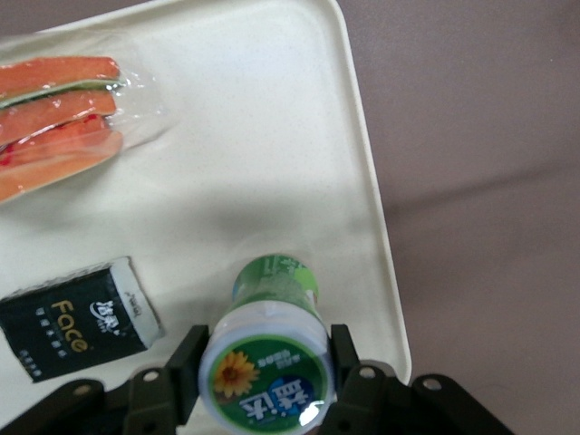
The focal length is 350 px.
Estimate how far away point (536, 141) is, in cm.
20.4
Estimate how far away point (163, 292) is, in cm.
21.8
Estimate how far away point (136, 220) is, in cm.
20.8
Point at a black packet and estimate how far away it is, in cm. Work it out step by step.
Pixel: (85, 319)
Edge pixels: (64, 278), (93, 365)
Size in pixels = √((93 - 64)² + (365 - 278)²) = 92 px
Real size ≈ 5.2 cm
Depth = focal length · real size / size in pixels = 350 · 5.2 / 92 = 19.8 cm
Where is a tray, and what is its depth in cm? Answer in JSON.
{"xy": [260, 169], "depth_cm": 20.3}
